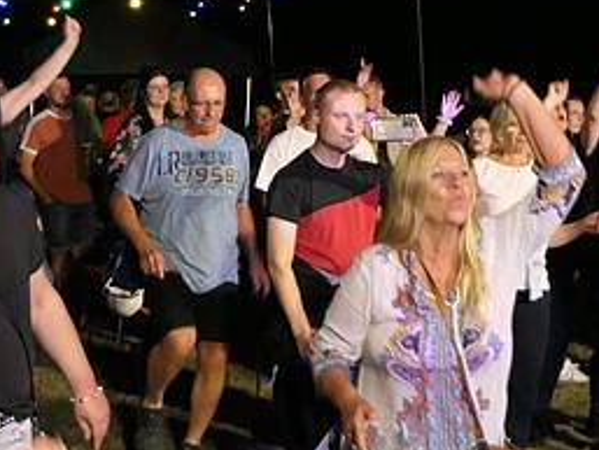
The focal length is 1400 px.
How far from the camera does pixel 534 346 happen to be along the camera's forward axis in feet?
23.1

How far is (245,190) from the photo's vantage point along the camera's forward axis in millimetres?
7499

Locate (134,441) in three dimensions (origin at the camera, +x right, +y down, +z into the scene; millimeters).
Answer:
(-922, 1203, 7853)

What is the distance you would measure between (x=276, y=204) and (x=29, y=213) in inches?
75.5

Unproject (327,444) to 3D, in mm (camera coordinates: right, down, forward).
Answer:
(116, 913, 5916)

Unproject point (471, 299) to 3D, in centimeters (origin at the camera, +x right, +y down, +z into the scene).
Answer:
(52, 22, 425)

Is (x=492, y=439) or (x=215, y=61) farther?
(x=215, y=61)

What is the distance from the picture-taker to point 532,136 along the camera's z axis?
4.93 metres

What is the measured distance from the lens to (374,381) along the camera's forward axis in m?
4.14

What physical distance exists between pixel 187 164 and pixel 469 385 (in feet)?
11.4

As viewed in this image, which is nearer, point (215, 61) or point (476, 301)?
point (476, 301)

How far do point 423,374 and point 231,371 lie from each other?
19.3ft

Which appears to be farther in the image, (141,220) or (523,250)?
(141,220)

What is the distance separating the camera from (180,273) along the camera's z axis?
7.48 metres

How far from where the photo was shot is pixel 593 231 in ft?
26.0

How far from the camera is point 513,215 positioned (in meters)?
5.27

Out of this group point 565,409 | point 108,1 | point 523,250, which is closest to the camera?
point 523,250

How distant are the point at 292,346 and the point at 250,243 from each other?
1.28 m

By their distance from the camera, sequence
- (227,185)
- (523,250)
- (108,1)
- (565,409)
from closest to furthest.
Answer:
(523,250)
(227,185)
(565,409)
(108,1)

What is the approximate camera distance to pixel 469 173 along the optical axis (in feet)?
14.0

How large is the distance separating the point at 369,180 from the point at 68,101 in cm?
631

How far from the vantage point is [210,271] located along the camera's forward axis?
747cm

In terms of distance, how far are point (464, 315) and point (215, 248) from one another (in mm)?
3352
